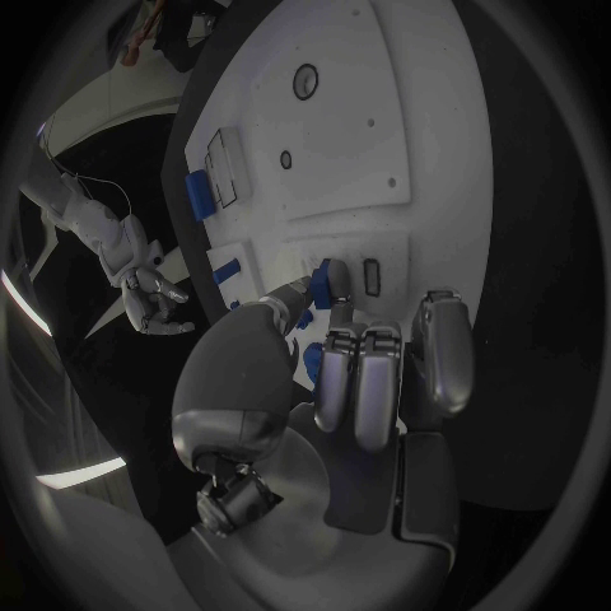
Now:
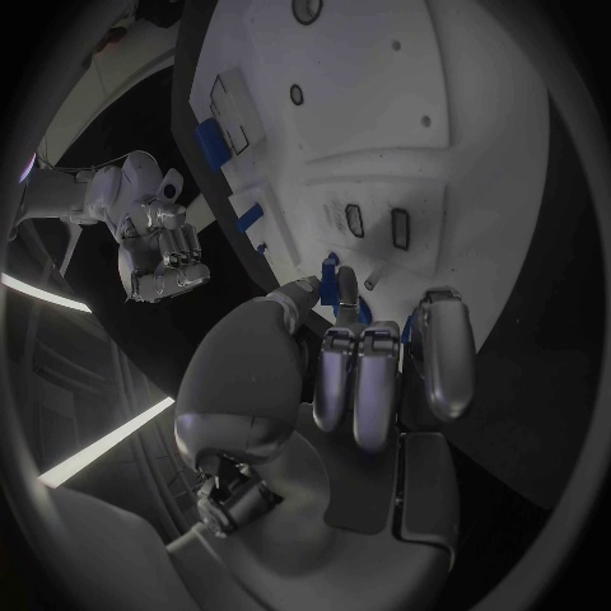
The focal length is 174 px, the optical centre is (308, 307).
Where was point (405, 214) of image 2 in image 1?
[376, 263]
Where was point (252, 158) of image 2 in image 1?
[236, 214]
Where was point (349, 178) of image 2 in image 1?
[326, 236]
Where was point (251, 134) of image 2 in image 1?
[240, 189]
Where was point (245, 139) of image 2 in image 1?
[233, 193]
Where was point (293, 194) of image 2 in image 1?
[272, 251]
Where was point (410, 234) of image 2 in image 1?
[380, 282]
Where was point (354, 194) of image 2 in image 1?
[330, 249]
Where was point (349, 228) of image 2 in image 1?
hidden
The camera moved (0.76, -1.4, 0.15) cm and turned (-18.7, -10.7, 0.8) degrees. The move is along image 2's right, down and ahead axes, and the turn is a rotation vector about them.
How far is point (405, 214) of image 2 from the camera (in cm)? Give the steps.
Same point in image 1: (376, 263)
Lens distortion: too large to triangulate
Depth ~ 8.6 cm
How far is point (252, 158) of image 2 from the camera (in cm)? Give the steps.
Same point in image 1: (236, 214)
Lens distortion: too large to triangulate
Depth ~ 17.3 cm
